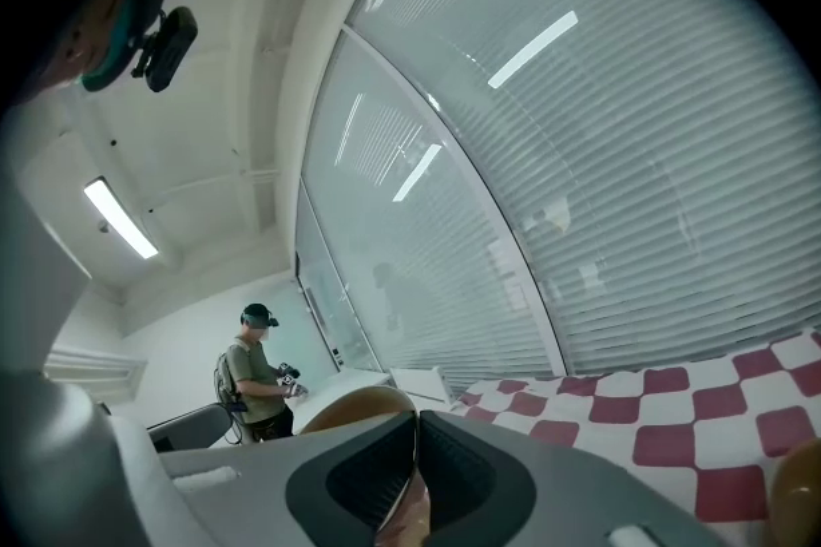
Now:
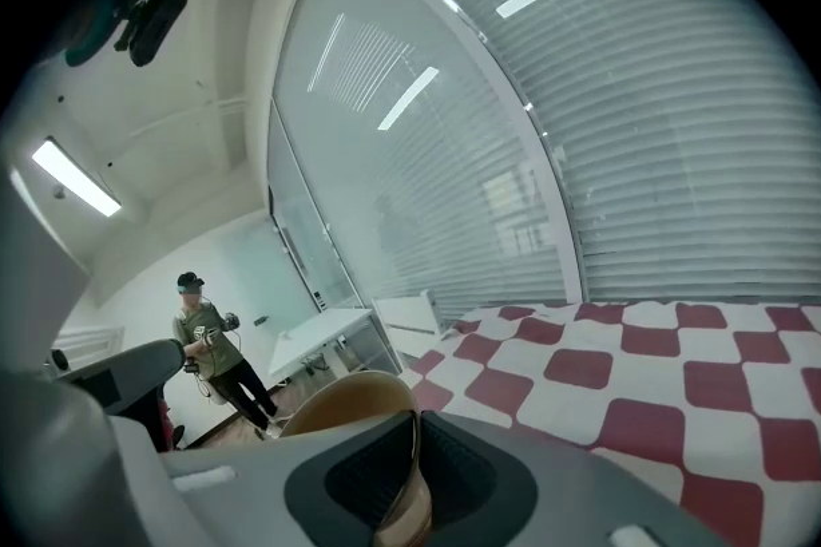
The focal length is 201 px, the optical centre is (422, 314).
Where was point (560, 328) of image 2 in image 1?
[546, 400]
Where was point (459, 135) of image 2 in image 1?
[458, 242]
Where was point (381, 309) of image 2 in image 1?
[398, 377]
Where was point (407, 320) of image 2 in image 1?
[420, 389]
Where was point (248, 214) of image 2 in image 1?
[275, 274]
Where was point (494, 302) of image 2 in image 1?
[495, 374]
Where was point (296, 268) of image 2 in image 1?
[317, 326]
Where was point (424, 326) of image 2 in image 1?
[436, 396]
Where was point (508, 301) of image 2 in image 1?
[507, 374]
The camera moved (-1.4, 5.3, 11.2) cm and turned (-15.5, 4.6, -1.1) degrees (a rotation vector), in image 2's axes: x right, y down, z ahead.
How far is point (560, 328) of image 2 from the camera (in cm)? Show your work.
Same point in image 1: (546, 400)
Lens distortion: too large to triangulate
Depth by eye ≈ 29.7 cm
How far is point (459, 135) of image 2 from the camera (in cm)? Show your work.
Same point in image 1: (458, 242)
Lens distortion: too large to triangulate
Depth by eye ≈ 33.4 cm
